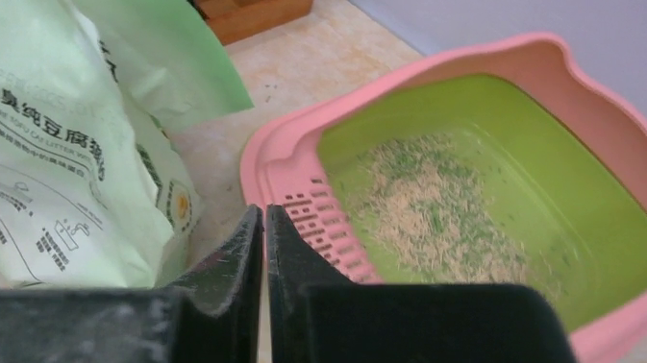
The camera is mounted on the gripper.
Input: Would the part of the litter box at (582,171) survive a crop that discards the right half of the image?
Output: no
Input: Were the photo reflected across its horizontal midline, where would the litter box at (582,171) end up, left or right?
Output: right
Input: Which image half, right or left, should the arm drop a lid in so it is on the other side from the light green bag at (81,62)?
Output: right
